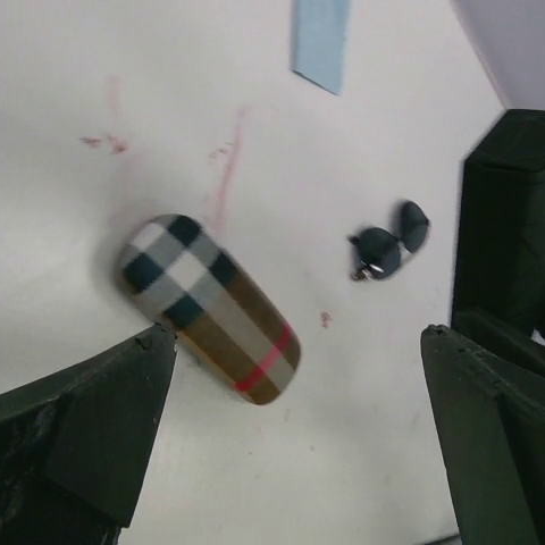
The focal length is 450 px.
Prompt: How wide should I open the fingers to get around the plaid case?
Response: Roughly 5.8cm.

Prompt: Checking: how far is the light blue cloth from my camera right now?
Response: The camera is 39.4cm from the light blue cloth.

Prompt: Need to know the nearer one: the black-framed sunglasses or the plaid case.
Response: The closer one is the plaid case.

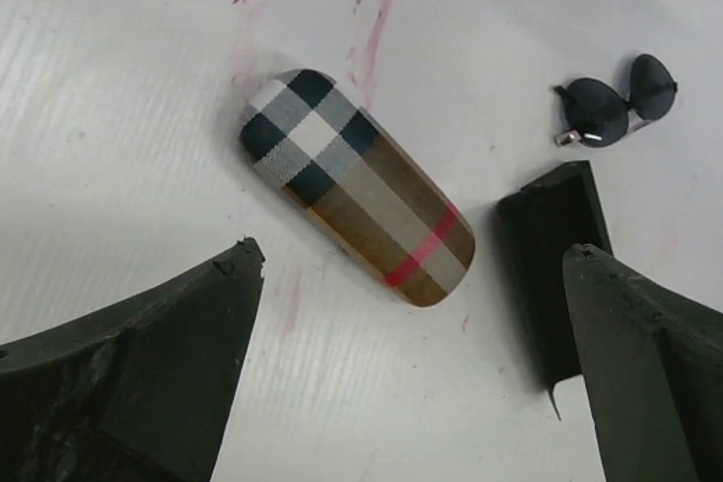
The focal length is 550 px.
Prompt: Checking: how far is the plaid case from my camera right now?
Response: The camera is 27.9cm from the plaid case.

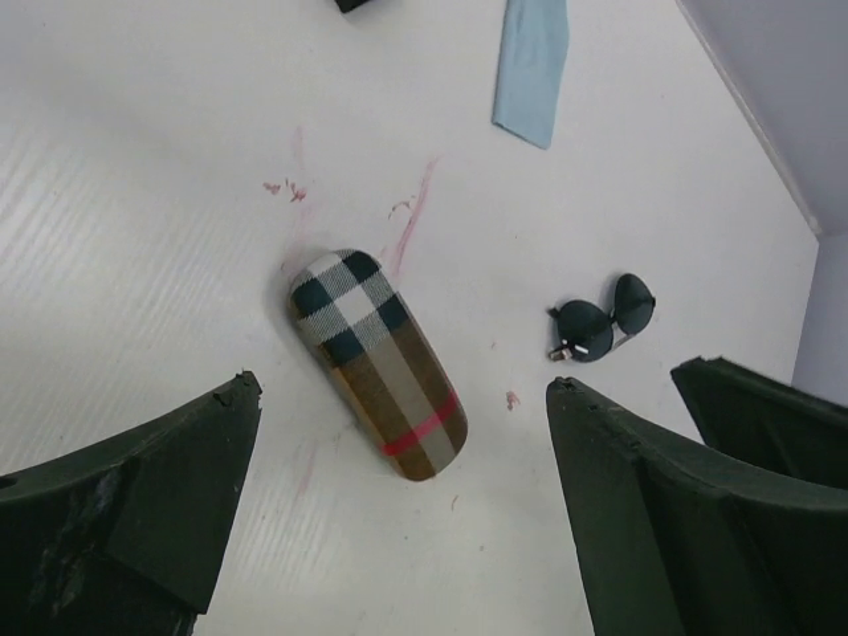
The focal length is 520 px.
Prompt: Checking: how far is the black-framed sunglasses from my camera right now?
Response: The camera is 45.8cm from the black-framed sunglasses.

